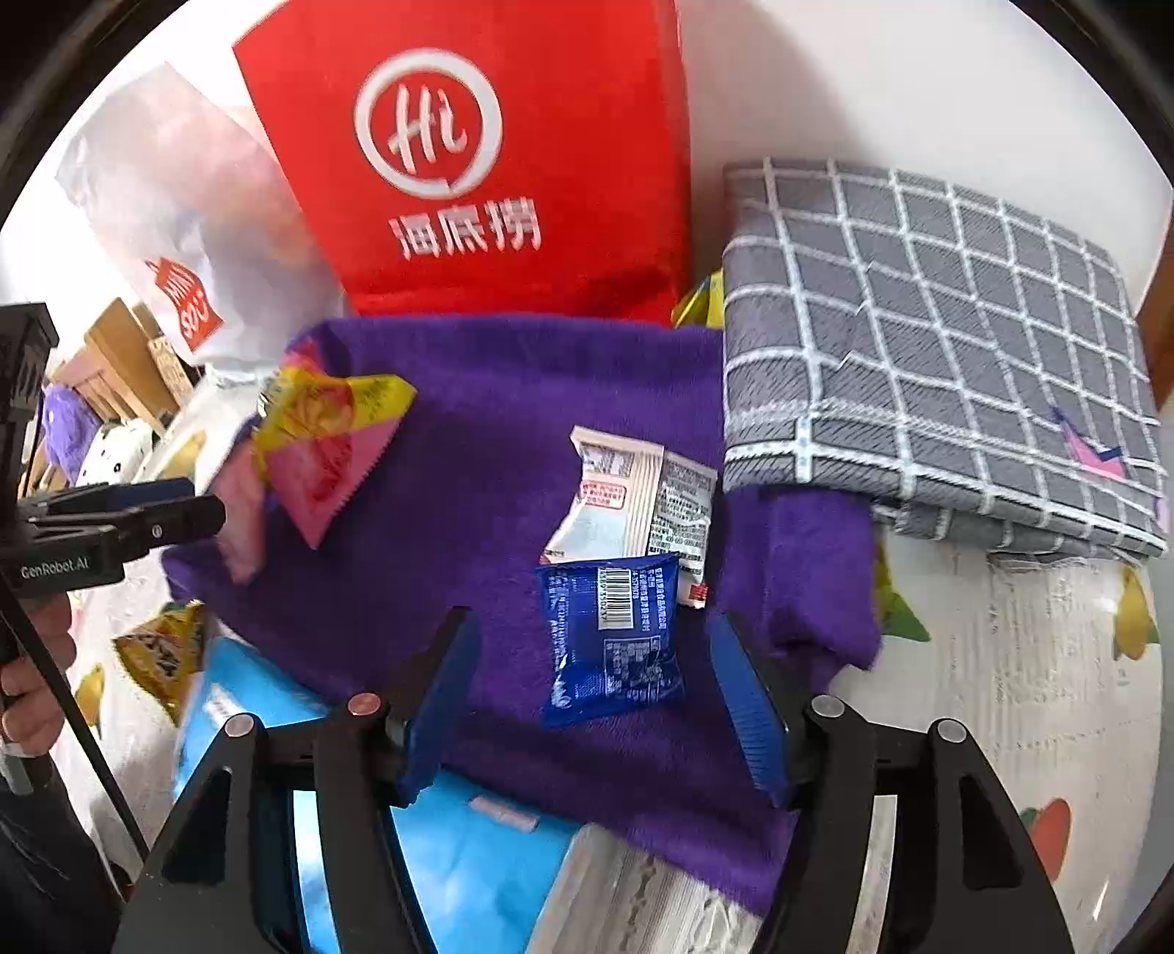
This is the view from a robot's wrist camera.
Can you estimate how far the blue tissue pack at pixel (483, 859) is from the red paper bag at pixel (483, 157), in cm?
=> 26cm.
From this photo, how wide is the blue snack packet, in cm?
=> 4cm.
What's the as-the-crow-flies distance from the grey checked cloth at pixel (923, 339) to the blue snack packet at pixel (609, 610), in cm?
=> 19cm.
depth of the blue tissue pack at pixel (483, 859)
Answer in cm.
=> 8cm.
